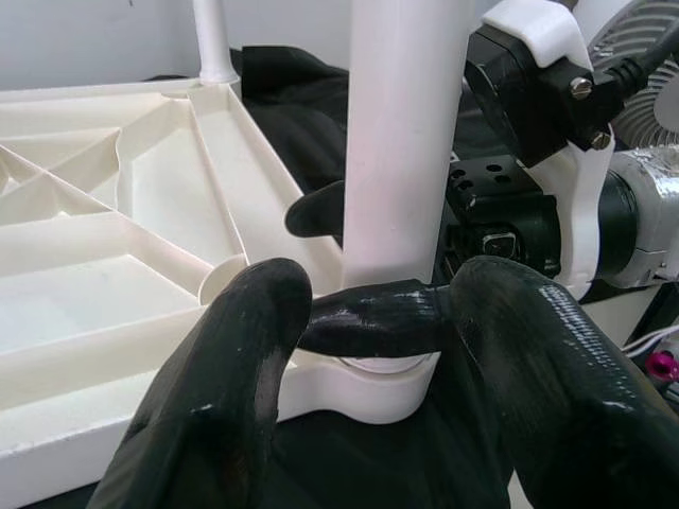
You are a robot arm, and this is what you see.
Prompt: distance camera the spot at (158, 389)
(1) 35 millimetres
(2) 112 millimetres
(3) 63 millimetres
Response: (3)

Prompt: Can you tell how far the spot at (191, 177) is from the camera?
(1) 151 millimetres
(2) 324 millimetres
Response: (2)

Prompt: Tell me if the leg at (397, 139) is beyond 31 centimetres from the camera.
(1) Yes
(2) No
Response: (2)

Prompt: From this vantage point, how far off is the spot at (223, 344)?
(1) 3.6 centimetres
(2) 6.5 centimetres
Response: (2)

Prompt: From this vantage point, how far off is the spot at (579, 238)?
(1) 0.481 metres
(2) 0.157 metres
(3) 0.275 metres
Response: (2)

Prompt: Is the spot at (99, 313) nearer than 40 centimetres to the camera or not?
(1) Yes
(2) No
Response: (1)

